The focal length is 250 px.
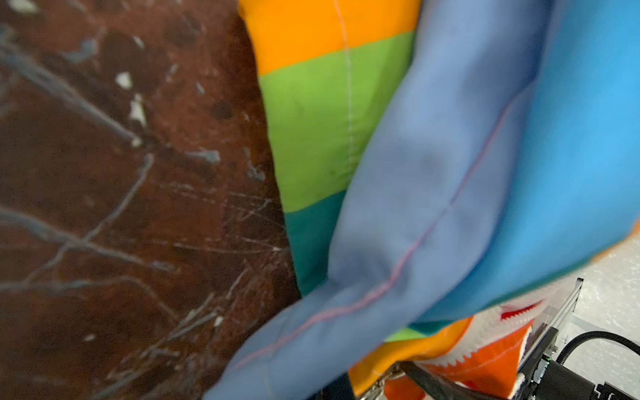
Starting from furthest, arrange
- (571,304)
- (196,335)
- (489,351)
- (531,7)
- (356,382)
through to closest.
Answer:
1. (571,304)
2. (489,351)
3. (356,382)
4. (196,335)
5. (531,7)

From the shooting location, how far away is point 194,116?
0.197 feet

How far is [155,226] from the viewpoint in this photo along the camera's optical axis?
60 millimetres

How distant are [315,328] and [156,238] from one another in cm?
4.5

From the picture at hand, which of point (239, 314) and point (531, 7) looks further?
point (239, 314)

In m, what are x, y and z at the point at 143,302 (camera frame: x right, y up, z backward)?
(-0.044, -0.024, -0.062)

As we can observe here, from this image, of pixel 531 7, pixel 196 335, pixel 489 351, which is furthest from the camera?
pixel 489 351

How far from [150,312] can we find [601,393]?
54.9 cm

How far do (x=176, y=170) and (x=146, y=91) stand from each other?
0.017 meters

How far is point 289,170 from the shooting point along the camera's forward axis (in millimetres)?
65

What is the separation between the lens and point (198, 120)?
2.38 inches

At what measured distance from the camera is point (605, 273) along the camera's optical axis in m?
0.527

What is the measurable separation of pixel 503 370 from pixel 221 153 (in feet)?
0.548

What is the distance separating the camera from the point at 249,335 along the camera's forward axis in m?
0.081

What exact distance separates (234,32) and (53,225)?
55mm

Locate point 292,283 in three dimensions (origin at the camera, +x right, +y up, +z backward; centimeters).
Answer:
(-1.0, -2.8, -8.7)

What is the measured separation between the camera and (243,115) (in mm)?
66

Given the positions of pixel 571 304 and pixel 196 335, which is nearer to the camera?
pixel 196 335

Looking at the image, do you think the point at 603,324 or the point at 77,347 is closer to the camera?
the point at 77,347

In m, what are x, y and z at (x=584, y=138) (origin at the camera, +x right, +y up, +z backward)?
(0.050, 0.011, -0.046)

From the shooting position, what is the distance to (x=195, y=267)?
6.7cm

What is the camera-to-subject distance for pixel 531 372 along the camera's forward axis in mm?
369

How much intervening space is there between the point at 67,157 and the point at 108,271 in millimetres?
24
